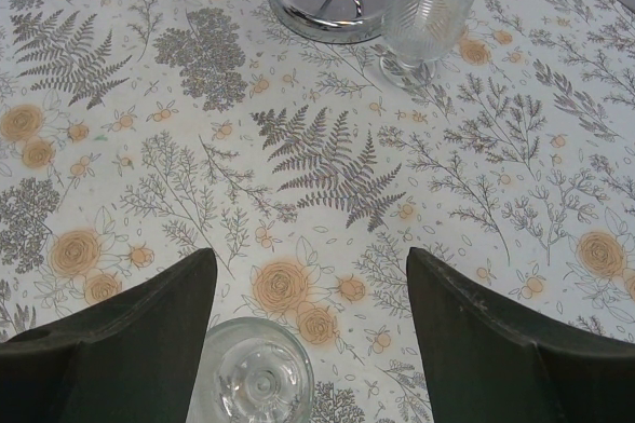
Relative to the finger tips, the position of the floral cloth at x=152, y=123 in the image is higher.
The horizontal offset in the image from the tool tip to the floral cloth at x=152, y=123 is 14.9 cm left.
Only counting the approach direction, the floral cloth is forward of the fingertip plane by 22.7 cm.
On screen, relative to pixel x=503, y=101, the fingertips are lower.
